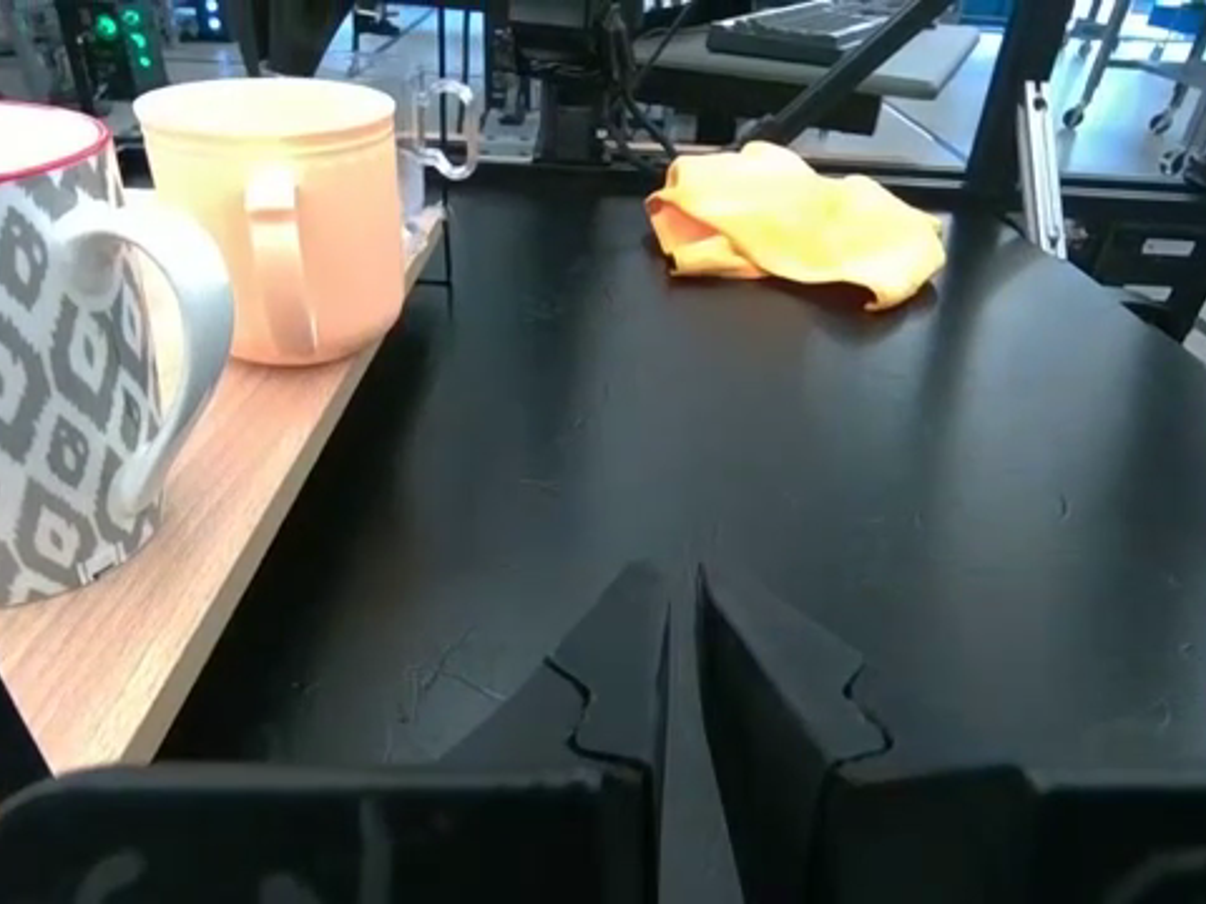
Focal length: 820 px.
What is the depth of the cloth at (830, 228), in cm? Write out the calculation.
Real span ≈ 20.0 cm
Endpoints: (655, 196), (944, 250)
Apparent span = √((944 - 655)² + (250 - 196)²) = 294 px
Distance from the camera = focal length · real span / apparent span = 820 · 20.0 / 294 = 55.8 cm
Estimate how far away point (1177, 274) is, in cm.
76.1
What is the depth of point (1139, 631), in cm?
28.4
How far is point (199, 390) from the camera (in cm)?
17.4
